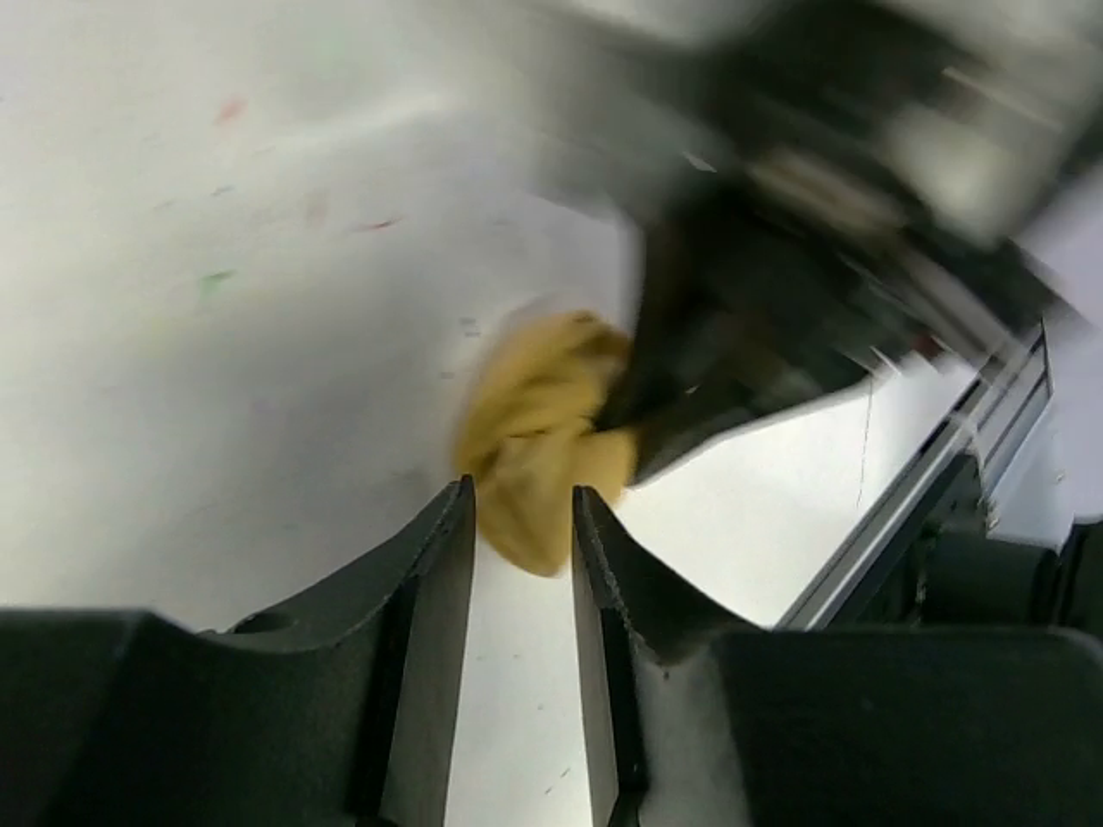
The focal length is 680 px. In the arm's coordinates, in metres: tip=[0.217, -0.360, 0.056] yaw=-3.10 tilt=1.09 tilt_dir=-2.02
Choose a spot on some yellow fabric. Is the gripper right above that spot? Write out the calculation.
Yellow fabric: pixel (529, 447)
Going straight down, the gripper lands at: (412, 482)
Error right in the picture ≈ 0.025 m
Error up in the picture ≈ 0.010 m
Picture right, in the arm's axes = (cos(yaw), sin(yaw)) = (cos(-3.10), sin(-3.10)) = (-0.999, -0.042)
Picture up, in the arm's axes = (-sin(yaw), cos(yaw)) = (0.042, -0.999)
Move = error right · picture right + error up · picture up = 0.025 · (-0.999, -0.042) + 0.010 · (0.042, -0.999) = (-0.025, -0.011) m
Goal = tip + move = (0.217, -0.360) + (-0.025, -0.011) = (0.192, -0.371) m
Length of the move = √((-0.025)² + (-0.011)²) = 0.027 m
Lined up (within 0.02 m)? 0.027 ≥ 0.02, so no
